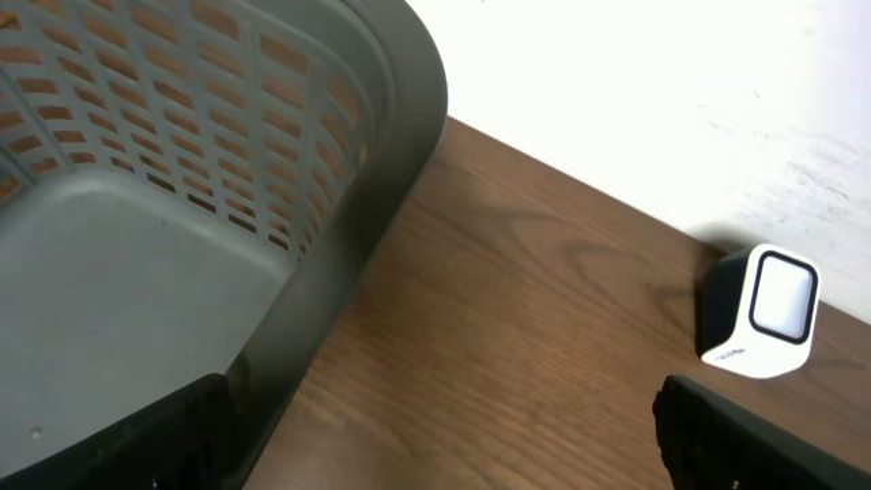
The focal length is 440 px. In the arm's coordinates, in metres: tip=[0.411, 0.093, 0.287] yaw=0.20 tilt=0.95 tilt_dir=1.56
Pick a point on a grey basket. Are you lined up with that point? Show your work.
Grey basket: pixel (204, 115)
Going straight down, the gripper lands at: (331, 446)
Offset right in the image ≈ -0.105 m
Offset up in the image ≈ 0.168 m
Image right, in the arm's axes = (cos(yaw), sin(yaw)) = (cos(0.20), sin(0.20)) = (0.980, 0.199)
Image up, in the arm's axes = (-sin(yaw), cos(yaw)) = (-0.199, 0.980)
Move = offset right × image right + offset up × image up = -0.105 × (0.980, 0.199) + 0.168 × (-0.199, 0.980) = (-0.136, 0.144) m
Goal = tip + move = (0.411, 0.093) + (-0.136, 0.144) = (0.275, 0.237) m
Distance to move = √((-0.136)² + 0.144²) = 0.198 m
Lined up (within 0.02 m)? 0.198 ≥ 0.02, so no
